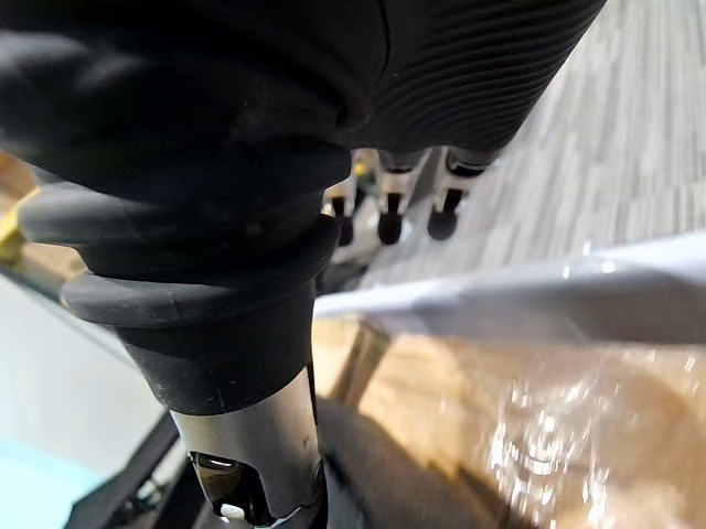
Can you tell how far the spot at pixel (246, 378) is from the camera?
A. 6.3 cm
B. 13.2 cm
A
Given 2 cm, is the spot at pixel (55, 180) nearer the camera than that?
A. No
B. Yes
A
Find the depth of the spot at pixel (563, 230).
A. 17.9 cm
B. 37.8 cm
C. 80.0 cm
C
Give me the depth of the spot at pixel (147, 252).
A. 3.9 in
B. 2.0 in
B
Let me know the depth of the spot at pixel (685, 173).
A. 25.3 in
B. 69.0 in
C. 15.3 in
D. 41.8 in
A
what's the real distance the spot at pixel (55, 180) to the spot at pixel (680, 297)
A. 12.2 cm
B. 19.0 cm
A
